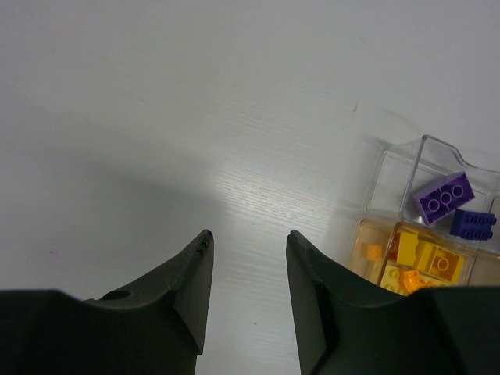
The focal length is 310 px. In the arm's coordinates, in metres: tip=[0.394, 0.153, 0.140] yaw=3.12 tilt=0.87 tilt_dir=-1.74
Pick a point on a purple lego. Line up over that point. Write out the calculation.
Purple lego: pixel (448, 193)
Where the gripper would land: (223, 215)
Error right in the image ~ 0.233 m
Error up in the image ~ 0.020 m
Image right, in the arm's axes = (cos(yaw), sin(yaw)) = (cos(3.12), sin(3.12)) = (-1.000, 0.022)
Image up, in the arm's axes = (-sin(yaw), cos(yaw)) = (-0.022, -1.000)
Move = error right * image right + error up * image up = 0.233 * (-1.000, 0.022) + 0.020 * (-0.022, -1.000) = (-0.233, -0.015) m
Goal = tip + move = (0.394, 0.153) + (-0.233, -0.015) = (0.161, 0.138) m
Length of the move = sqrt((-0.233)**2 + (-0.015)**2) = 0.233 m
Lined up before the move (within 0.02 m)? 0.233 >= 0.02, so no
